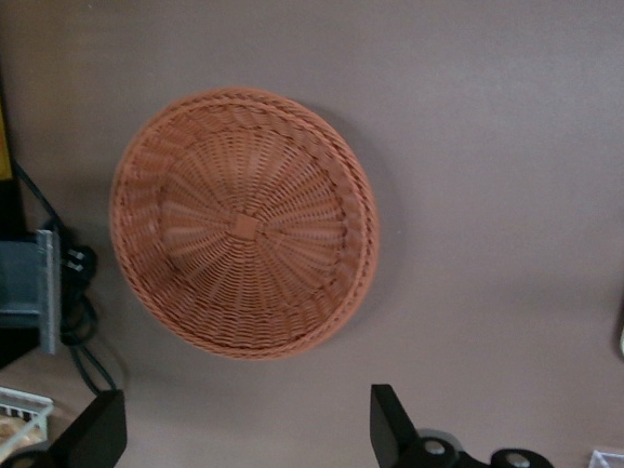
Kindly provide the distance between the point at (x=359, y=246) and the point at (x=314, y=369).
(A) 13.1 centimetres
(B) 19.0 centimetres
B
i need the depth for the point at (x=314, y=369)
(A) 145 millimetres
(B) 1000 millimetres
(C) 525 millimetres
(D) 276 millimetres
C
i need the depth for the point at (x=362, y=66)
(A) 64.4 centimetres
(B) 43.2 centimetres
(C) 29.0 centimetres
B
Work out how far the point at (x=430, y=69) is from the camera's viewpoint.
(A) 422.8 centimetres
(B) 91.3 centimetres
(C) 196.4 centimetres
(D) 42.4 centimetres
D
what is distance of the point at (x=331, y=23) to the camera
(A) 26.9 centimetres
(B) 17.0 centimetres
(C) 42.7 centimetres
C
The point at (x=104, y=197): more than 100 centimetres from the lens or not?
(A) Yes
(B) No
B
